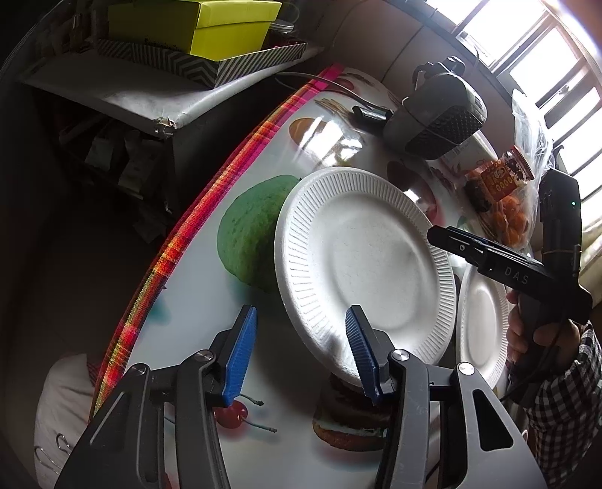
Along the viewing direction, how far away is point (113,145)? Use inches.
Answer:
Around 13.1 inches.
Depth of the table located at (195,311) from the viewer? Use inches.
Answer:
Around 4.6 inches.
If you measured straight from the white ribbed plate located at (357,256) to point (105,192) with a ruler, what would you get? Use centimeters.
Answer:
Around 76.7 centimeters.
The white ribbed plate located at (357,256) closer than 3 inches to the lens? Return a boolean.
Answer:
False
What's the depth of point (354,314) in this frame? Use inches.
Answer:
Around 4.3 inches.
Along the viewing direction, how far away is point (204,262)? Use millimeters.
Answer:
Around 128 millimeters.
